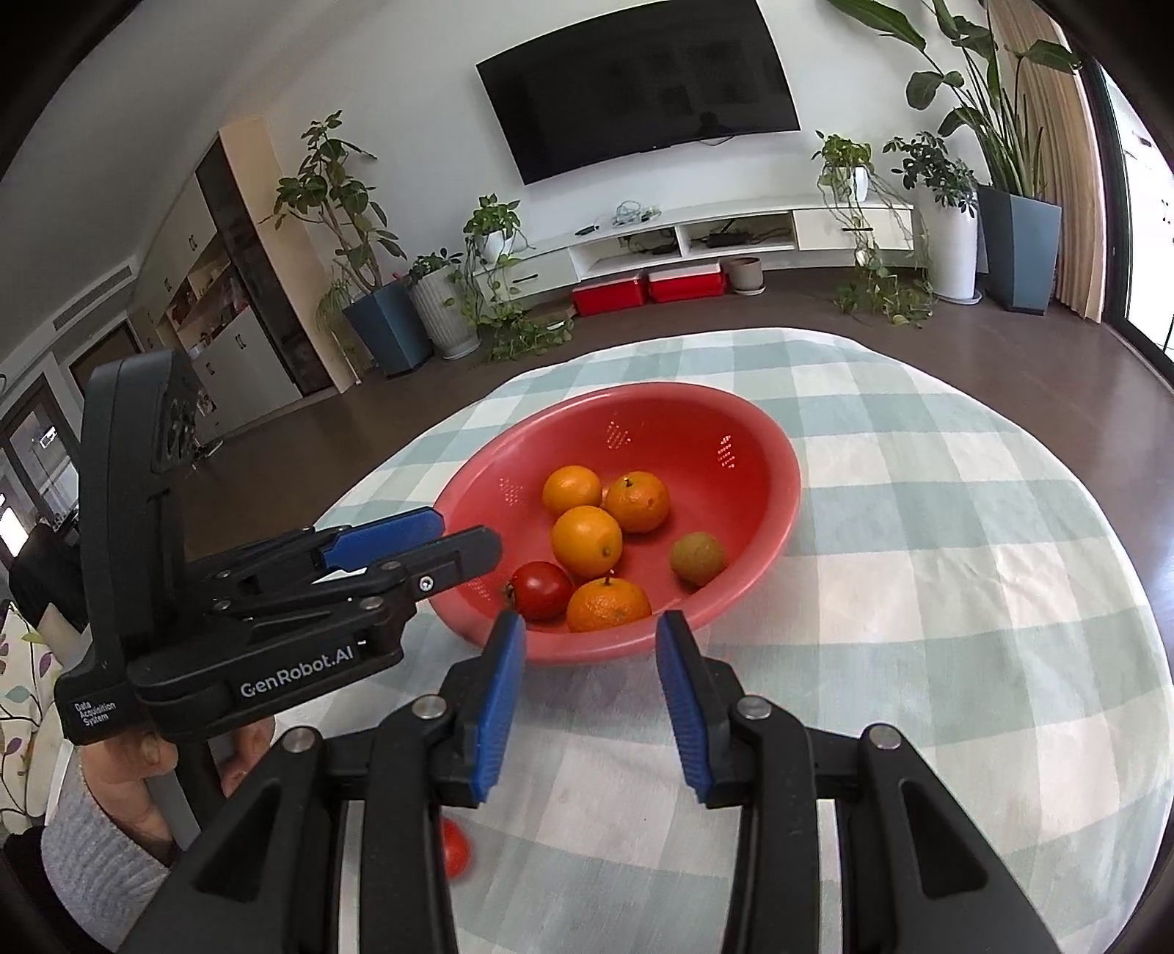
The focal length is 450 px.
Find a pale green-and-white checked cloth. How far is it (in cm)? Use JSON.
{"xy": [955, 594], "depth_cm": 16.3}
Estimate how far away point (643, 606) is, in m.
0.20
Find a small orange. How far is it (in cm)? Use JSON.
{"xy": [601, 604], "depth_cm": 19.3}
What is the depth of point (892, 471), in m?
0.23
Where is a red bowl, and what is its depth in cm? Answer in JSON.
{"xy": [727, 465], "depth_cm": 24.7}
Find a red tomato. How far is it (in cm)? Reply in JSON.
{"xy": [458, 849], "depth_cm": 13.9}
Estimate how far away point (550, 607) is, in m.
0.23
